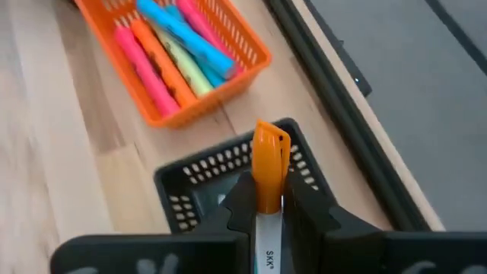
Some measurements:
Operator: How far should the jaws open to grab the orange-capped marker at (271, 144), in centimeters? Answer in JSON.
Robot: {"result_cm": 1.5}
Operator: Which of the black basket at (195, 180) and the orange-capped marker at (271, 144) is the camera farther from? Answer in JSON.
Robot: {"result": "black basket"}
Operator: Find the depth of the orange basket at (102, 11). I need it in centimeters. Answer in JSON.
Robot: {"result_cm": 23.3}
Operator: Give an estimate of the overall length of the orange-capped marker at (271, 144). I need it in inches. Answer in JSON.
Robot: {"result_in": 1.5}
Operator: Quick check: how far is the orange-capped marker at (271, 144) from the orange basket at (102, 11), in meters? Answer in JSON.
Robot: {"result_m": 0.235}
